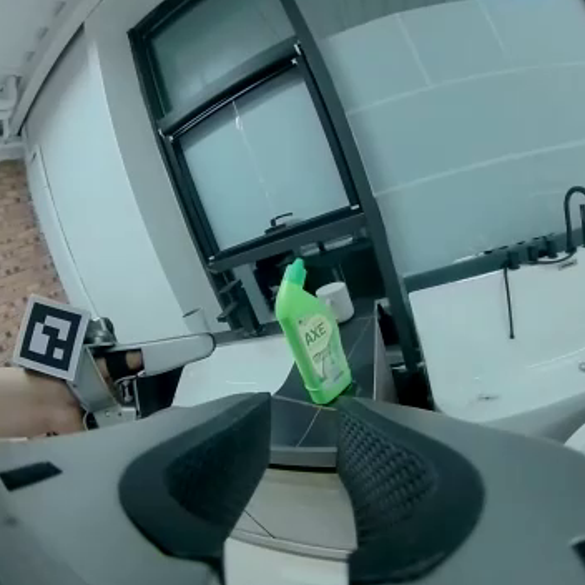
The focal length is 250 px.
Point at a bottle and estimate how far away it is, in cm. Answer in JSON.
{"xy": [314, 339], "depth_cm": 37.3}
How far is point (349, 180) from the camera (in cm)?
105.9
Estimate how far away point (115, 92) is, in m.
0.942
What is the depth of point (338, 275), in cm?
128.6
